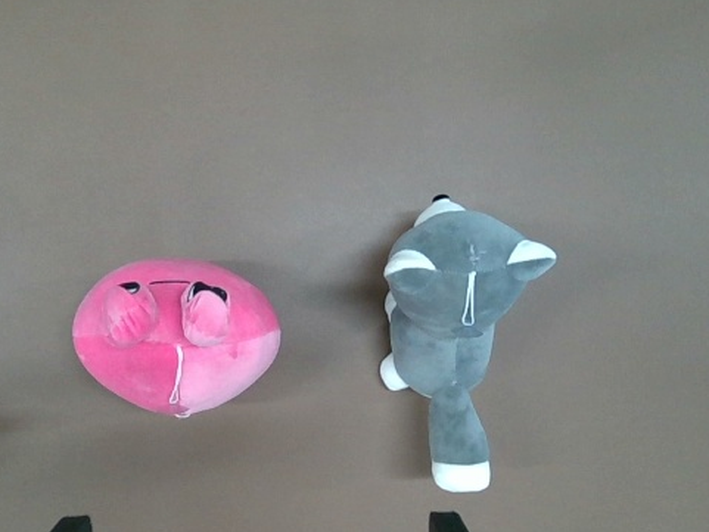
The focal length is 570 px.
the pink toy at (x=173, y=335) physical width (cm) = 17.0
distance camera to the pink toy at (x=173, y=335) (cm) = 45.8
